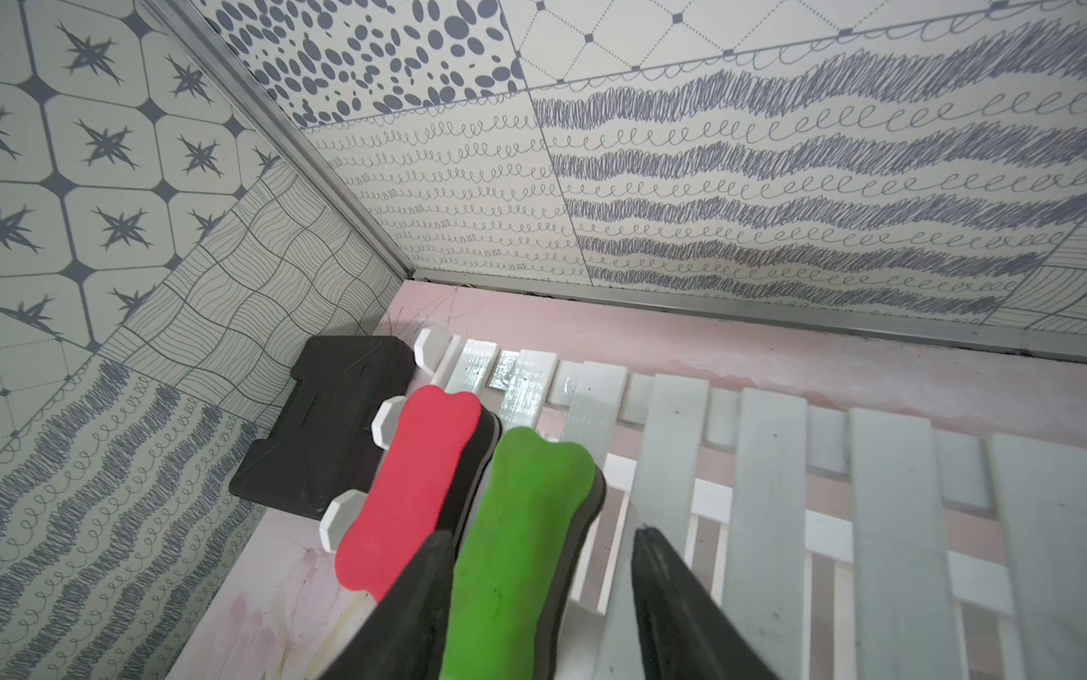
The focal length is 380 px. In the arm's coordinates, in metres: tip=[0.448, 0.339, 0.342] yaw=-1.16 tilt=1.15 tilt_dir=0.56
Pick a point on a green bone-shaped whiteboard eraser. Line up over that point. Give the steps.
Green bone-shaped whiteboard eraser: at (530, 471)
Spot straight below the gripper: (561, 563)
Error right in the picture ~ -0.009 m
Error up in the picture ~ 0.025 m
Picture right, in the arm's axes = (cos(yaw), sin(yaw)) = (cos(-1.16), sin(-1.16)) = (0.399, -0.917)
Picture up, in the arm's axes = (-sin(yaw), cos(yaw)) = (0.917, 0.399)
Move = error right * picture right + error up * picture up = -0.009 * (0.399, -0.917) + 0.025 * (0.917, 0.399) = (0.019, 0.018) m
New position = tip + move = (0.448, 0.339) + (0.019, 0.018) = (0.467, 0.357) m
Distance to move = sqrt(0.019**2 + 0.018**2) = 0.026 m
Lined up already (within 0.02 m)? 0.026 >= 0.02, so no
